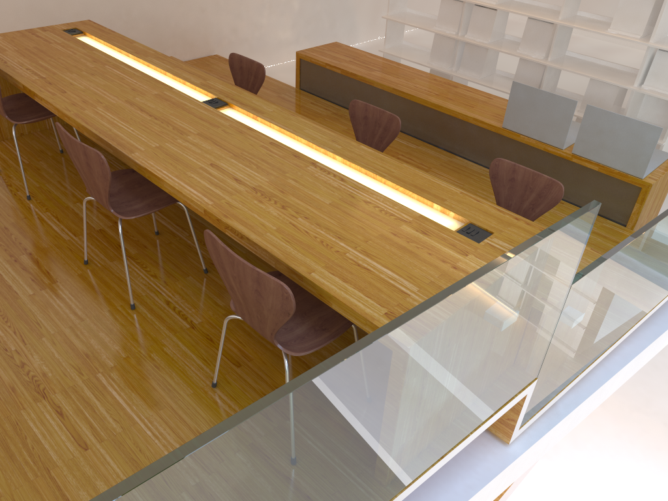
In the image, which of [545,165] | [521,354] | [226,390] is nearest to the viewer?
[521,354]

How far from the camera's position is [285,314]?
1541 millimetres

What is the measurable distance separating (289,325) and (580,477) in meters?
4.09

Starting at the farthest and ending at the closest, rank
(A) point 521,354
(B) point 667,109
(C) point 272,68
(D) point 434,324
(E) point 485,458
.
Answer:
(C) point 272,68, (B) point 667,109, (E) point 485,458, (A) point 521,354, (D) point 434,324

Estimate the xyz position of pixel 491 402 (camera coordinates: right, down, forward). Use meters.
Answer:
(0.53, 0.51, 1.95)

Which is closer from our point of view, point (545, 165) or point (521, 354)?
point (521, 354)

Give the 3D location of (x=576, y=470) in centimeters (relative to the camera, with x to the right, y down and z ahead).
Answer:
(206, 186, 490)

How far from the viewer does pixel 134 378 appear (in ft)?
6.85

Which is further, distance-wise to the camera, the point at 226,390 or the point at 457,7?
the point at 457,7

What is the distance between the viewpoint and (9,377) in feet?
6.77

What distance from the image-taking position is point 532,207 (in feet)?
9.17

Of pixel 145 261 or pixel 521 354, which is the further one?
pixel 145 261

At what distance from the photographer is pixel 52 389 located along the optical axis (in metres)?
2.03

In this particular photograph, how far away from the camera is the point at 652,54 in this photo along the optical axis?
432cm

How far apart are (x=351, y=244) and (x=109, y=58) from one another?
205cm

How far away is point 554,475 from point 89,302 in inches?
165

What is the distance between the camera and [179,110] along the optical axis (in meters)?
2.56

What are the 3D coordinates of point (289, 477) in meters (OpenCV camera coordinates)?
(-0.10, 0.49, 1.25)

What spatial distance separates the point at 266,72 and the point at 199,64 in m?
0.93

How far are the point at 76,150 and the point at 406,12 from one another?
4.65m

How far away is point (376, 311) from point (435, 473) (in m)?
1.02

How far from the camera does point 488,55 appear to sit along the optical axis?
17.3 feet

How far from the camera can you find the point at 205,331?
2.30m
